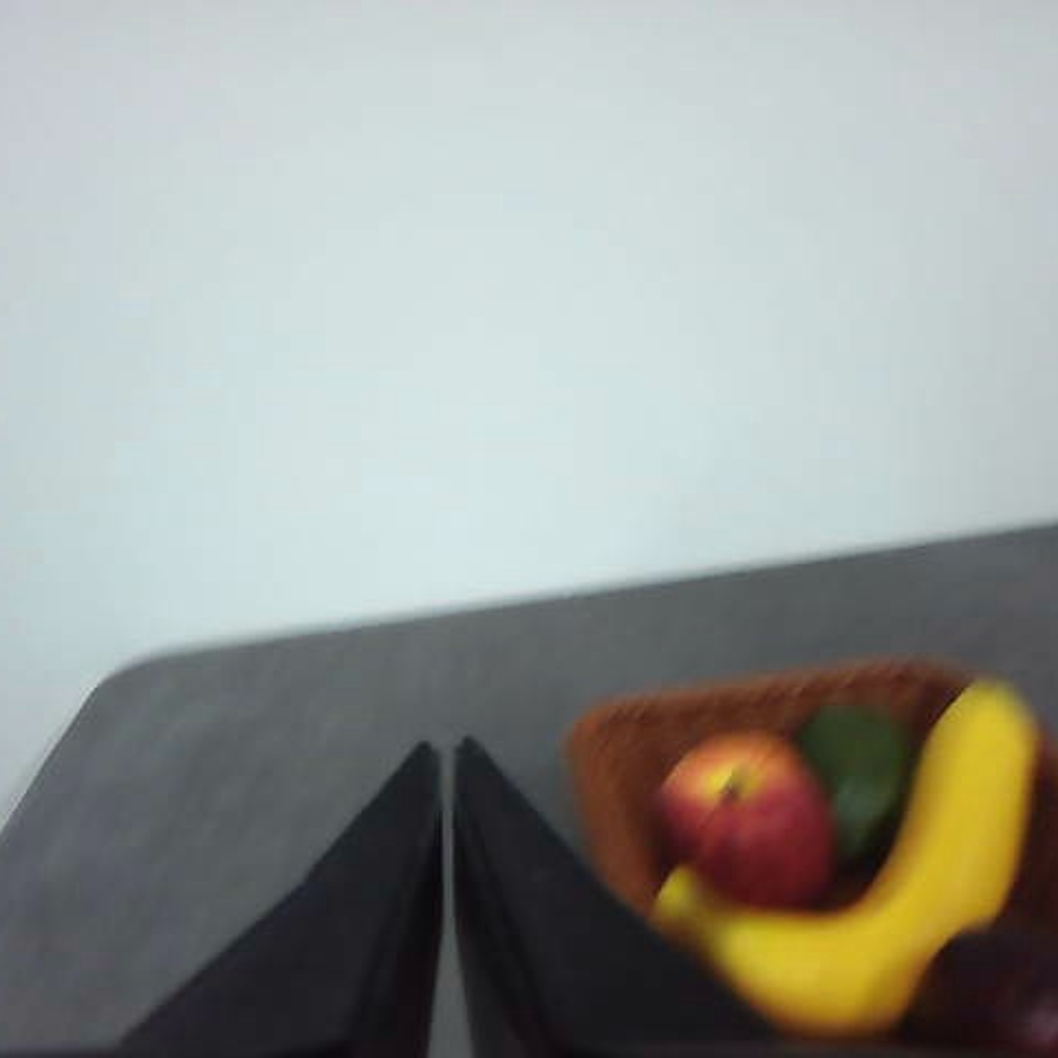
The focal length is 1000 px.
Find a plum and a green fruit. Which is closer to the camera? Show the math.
Plum: at (1034, 995), depth ≈ 29.0 cm
Green fruit: at (858, 765), depth ≈ 41.8 cm
Compare the depths: 29.0 < 41.8
Answer: plum
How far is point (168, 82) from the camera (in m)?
0.62
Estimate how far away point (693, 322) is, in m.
0.70
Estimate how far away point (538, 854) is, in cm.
9.2
